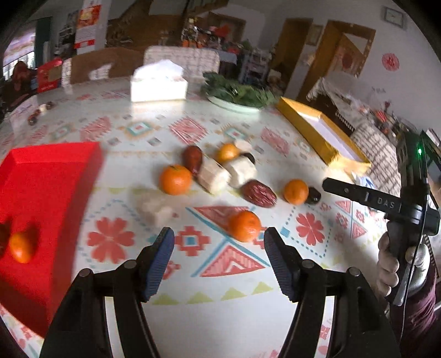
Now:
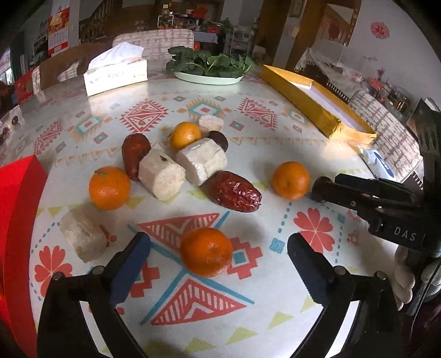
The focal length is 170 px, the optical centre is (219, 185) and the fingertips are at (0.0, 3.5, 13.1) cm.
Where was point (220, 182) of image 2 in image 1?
[252, 186]
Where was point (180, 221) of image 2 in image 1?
[223, 208]
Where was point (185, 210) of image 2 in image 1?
[226, 202]
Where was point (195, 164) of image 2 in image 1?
[238, 173]
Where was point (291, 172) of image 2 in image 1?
[296, 186]
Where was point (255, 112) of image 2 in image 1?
[272, 140]
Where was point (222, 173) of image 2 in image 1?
[254, 181]
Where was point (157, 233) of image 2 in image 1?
[208, 214]
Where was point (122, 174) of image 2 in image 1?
[188, 172]
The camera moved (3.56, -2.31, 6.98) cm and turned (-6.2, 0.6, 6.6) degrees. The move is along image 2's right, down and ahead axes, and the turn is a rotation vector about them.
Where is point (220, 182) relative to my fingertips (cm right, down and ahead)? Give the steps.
Match in image 1: (252, 186)
Lens distortion: small
Without the rotation = (252, 186) rotated by (6.2, -0.6, -6.6) degrees = (249, 164)
Parallax in x = 249 - 220 = 29 px
Pixels from centre = 249 - 219 = 30 px
Depth = (focal length * move right - pixels from centre * move ahead) / parallax = (170 * 3.56 - 30 * 6.98) / 29 = (605.2 - 209.4) / 29 = 395.8 / 29 = 13.6 cm
Right of the camera = (x - centre x) * depth / focal length = (220 - 219) * 13.6 / 170 = 0.1 cm
Down from the camera = (y - centre y) * depth / focal length = (182 - 185) * 13.6 / 170 = -0.2 cm
Offset = (right, down, depth) - fingertips = (0.1, -0.2, 13.6) - (0.0, 3.5, 13.1) = (0.1, -3.7, 0.5) cm
Between the fingers? no
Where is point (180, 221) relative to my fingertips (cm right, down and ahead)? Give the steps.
Match in image 1: (223, 208)
Lens distortion: small
Without the rotation = (223, 208) rotated by (6.2, -0.6, -6.6) degrees = (223, 189)
Parallax in x = 223 - 180 = 43 px
Pixels from centre = 223 - 219 = 4 px
Depth = (focal length * move right - pixels from centre * move ahead) / parallax = (170 * 3.56 - 4 * 6.98) / 43 = (605.2 - 27.92) / 43 = 577.28 / 43 = 13.4 cm
Right of the camera = (x - centre x) * depth / focal length = (180 - 219) * 13.4 / 170 = -3.1 cm
Down from the camera = (y - centre y) * depth / focal length = (221 - 185) * 13.4 / 170 = 2.8 cm
Offset = (right, down, depth) - fingertips = (-3.1, 2.8, 13.4) - (0.0, 3.5, 13.1) = (-3.1, -0.7, 0.3) cm
Between the fingers? maybe
